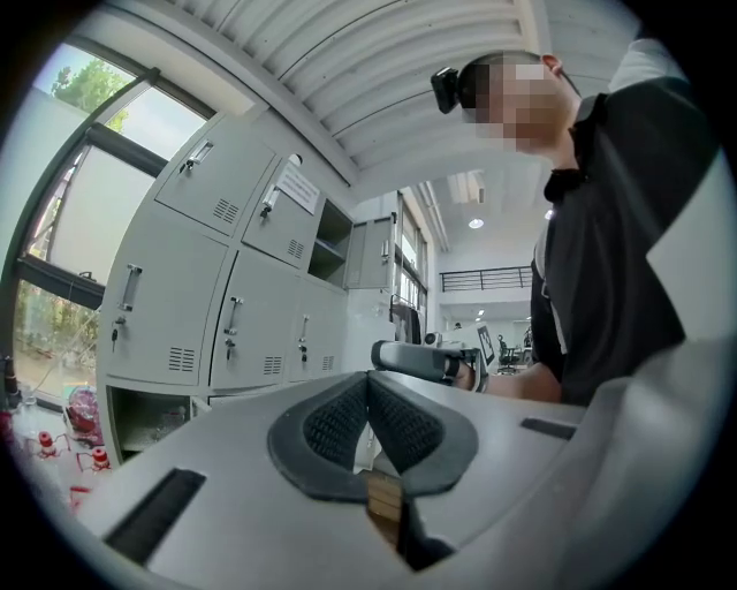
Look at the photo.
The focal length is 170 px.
the lockers located at (229, 310) compared to the spot at pixel (396, 332), nearer: The lockers located at (229, 310).
distance from the spot at pixel (430, 154) to the spot at pixel (509, 320): 6392mm.
which farther the spot at pixel (242, 358) vs the spot at pixel (274, 159): The spot at pixel (274, 159).
depth of the spot at pixel (509, 320): 5186mm.
camera-to-spot at pixel (430, 154) distance: 1342mm.
nearer item, the spot at pixel (466, 279) vs the spot at pixel (303, 295): The spot at pixel (303, 295).
spatial distance the lockers located at (229, 310) to the spot at pixel (396, 332): 2169mm.
